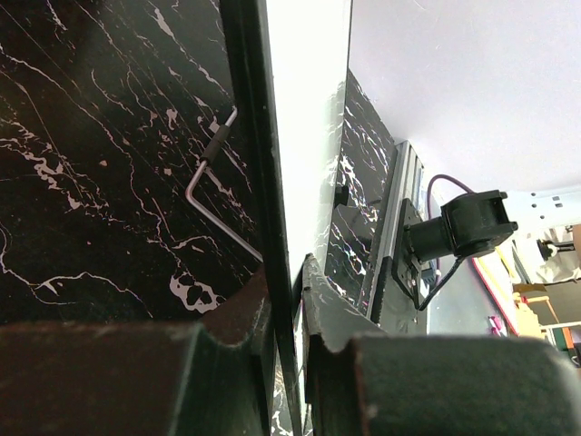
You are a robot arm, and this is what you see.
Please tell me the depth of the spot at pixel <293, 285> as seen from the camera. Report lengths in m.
About 0.101 m.
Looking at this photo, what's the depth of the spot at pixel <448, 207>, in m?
Close to 0.524 m.
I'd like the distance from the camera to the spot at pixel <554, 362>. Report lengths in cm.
Maybe 3.3 cm.
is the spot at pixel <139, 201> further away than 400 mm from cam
No
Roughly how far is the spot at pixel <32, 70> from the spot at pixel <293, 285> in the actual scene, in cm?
It's about 23.7 cm.
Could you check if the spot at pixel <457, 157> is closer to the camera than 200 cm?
Yes
